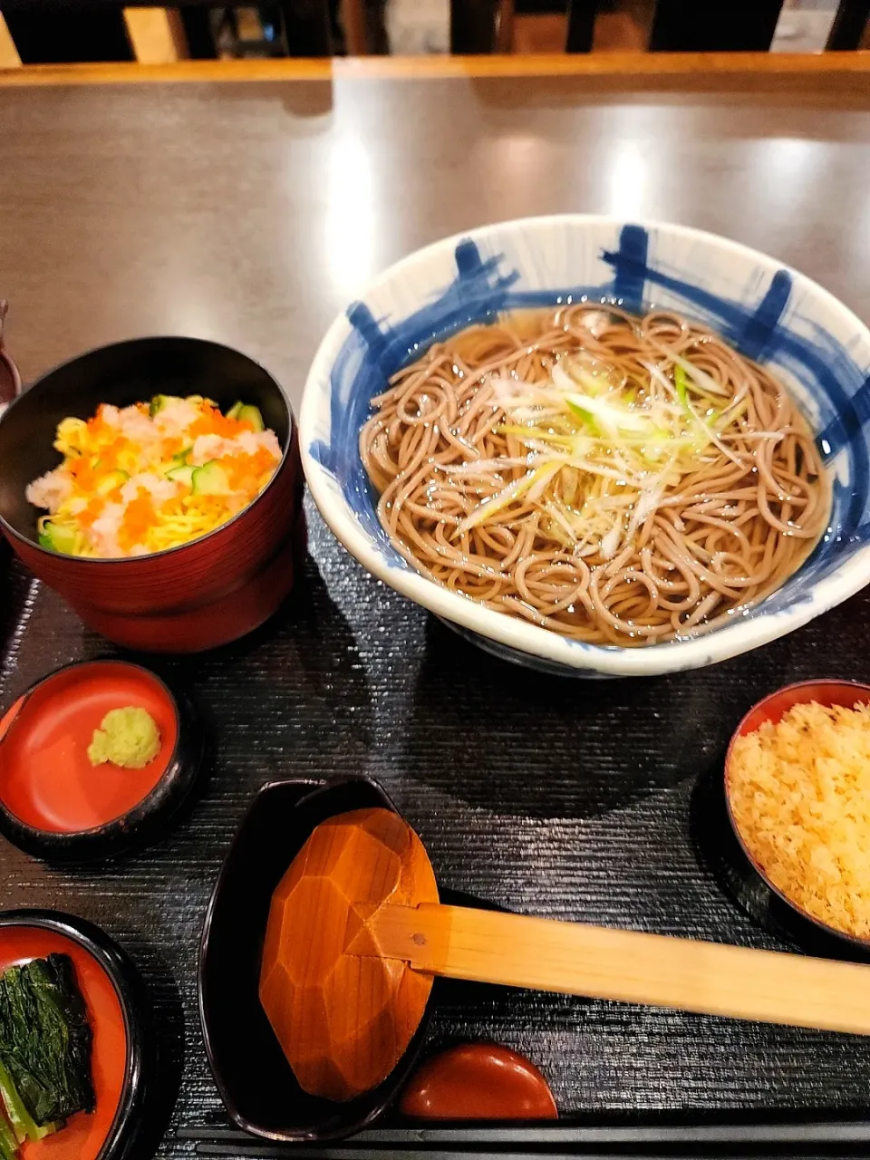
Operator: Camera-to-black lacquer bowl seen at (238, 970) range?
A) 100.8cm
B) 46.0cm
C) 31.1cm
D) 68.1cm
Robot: C)
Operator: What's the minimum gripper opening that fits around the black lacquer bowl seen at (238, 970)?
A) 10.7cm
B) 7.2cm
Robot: B)
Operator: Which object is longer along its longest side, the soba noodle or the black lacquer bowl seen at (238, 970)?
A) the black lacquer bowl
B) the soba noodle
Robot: B)
